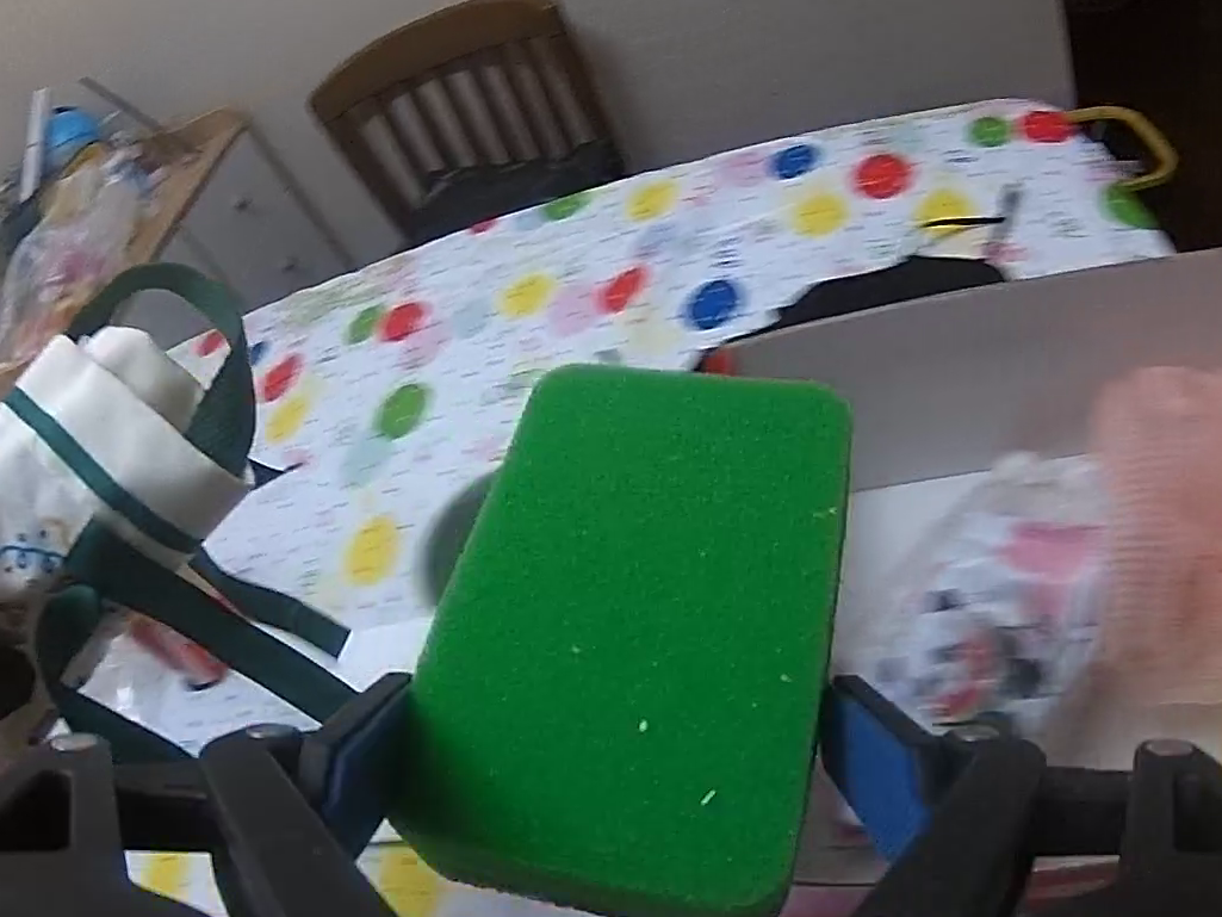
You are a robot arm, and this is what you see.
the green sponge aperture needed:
0.06 m
